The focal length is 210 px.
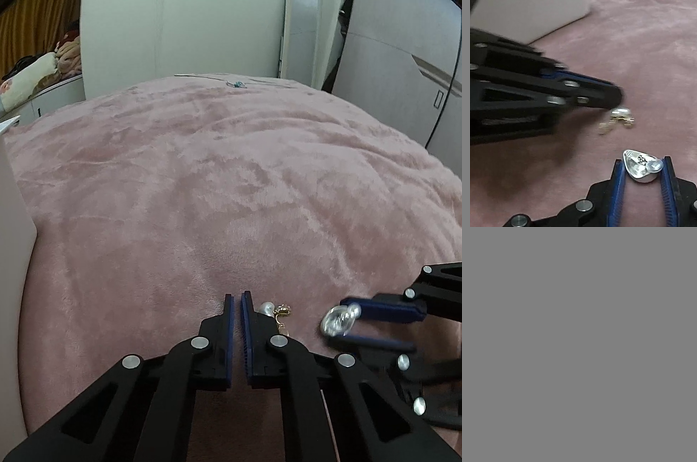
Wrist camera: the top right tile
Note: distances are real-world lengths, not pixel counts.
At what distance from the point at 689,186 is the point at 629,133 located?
0.202 ft

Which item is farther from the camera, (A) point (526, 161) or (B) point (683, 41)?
(B) point (683, 41)

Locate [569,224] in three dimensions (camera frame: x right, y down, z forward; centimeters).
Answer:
(-0.8, 4.1, 7.2)

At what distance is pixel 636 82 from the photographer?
0.558ft

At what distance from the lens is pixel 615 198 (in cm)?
8.7

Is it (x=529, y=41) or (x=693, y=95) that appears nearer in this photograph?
(x=693, y=95)

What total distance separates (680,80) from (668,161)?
0.269 feet

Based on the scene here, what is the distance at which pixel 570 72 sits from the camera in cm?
15.1

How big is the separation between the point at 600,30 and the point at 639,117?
141 millimetres

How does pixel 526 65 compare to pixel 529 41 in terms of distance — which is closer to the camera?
pixel 526 65

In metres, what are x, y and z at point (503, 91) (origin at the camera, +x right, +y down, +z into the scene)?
(-0.039, -0.010, 0.098)

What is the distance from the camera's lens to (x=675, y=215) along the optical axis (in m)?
0.07

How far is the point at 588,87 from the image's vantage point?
0.469 feet

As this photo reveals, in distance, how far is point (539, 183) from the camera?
13.5 cm

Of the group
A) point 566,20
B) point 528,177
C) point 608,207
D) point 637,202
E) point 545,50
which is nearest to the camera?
point 608,207

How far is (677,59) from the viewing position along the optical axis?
17.8 centimetres

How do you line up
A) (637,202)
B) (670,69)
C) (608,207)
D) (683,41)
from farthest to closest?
(683,41)
(670,69)
(637,202)
(608,207)

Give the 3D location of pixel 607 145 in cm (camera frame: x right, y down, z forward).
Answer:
(1.6, 2.1, 14.0)

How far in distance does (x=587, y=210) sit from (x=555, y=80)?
0.269 ft

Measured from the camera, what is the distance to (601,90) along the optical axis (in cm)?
14.7

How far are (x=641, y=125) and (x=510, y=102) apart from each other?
90 millimetres

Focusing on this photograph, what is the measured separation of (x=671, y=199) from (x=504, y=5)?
0.757 feet

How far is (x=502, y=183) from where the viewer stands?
5.52 inches
